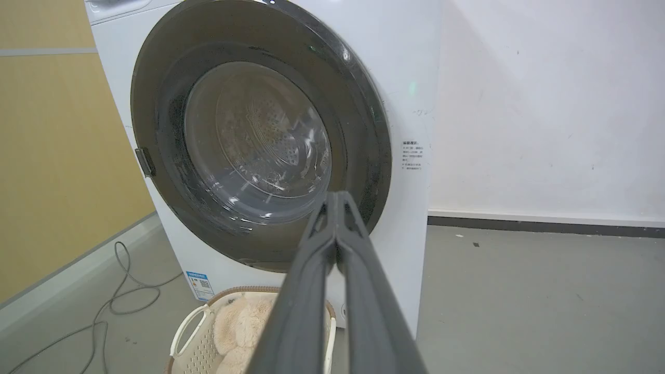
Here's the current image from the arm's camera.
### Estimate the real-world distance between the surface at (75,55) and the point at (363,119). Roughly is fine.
Around 1.13 m.

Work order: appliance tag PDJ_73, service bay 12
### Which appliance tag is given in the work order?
PDJ_73

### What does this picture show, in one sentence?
It shows a gripper in front of a white front-loading laundry machine, with a basket of soft beige material on the floor.

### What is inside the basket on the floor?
A fluffy beige item is in the basket.

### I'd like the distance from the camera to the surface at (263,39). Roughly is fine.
Around 0.35 m.

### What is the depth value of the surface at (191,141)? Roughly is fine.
Around 0.51 m.

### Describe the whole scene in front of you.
A white front-loading washing machine with a round, dark-rimmed door stands on a grey floor, with a light basket holding something fluffy and beige in front of it. A grey cable lies on the floor to the left near a yellowish panel, and a pale wall is behind on the right. The gripper's dark fingers reach in from the bottom of the view.

